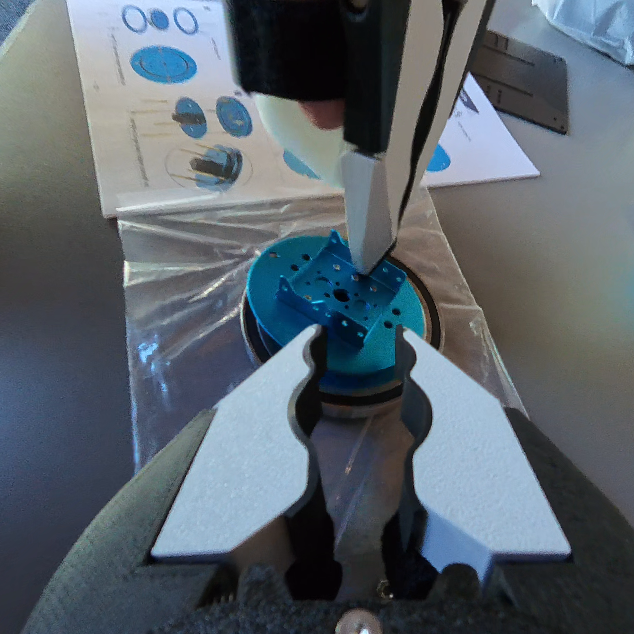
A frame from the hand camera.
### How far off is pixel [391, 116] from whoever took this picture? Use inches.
4.6 inches

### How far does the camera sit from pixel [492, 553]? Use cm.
5.4 centimeters

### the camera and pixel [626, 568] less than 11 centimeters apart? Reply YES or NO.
YES

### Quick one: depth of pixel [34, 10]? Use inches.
12.3 inches

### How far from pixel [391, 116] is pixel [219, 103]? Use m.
0.199 meters

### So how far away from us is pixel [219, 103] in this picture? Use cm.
28.1 centimeters

